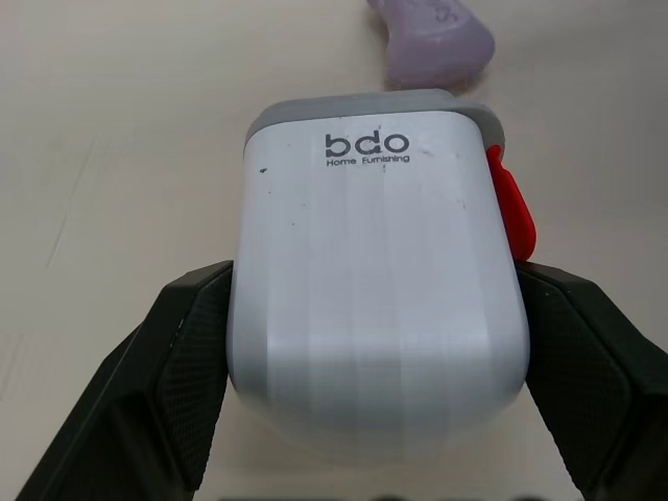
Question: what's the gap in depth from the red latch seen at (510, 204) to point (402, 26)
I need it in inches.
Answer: ~3.1 in

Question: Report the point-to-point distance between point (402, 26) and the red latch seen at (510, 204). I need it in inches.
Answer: ~4.8 in

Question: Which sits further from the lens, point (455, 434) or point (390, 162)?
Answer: point (390, 162)

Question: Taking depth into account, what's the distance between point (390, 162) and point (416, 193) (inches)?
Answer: ~0.4 in

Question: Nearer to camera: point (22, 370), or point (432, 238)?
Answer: point (432, 238)

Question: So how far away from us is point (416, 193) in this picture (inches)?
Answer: ~3.5 in

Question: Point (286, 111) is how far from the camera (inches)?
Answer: ~4.2 in

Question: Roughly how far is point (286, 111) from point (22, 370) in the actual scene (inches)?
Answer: ~6.4 in

